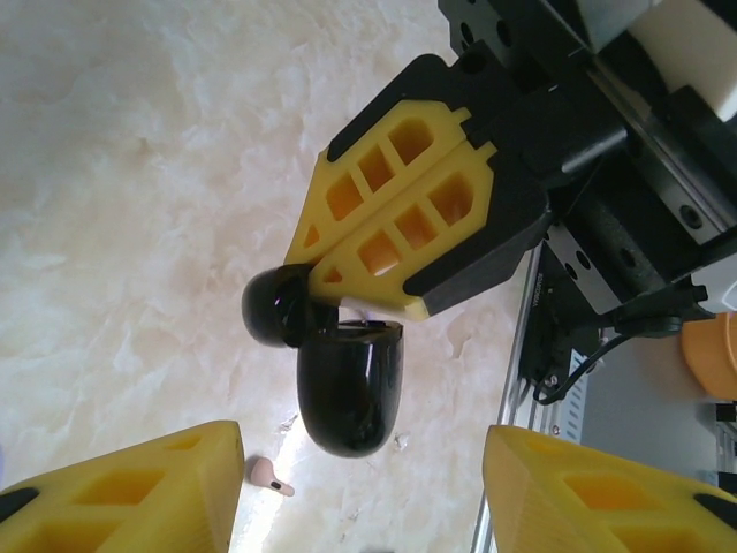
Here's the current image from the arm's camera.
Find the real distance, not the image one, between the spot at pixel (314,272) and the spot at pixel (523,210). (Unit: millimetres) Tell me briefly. Close to 57mm.
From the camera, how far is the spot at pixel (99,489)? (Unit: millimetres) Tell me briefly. About 66mm from the camera.
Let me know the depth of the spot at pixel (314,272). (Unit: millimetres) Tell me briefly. Its depth is about 126mm.
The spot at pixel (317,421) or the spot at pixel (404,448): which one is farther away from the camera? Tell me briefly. The spot at pixel (404,448), it's more distant.
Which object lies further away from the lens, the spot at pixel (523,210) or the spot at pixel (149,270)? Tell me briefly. The spot at pixel (149,270).
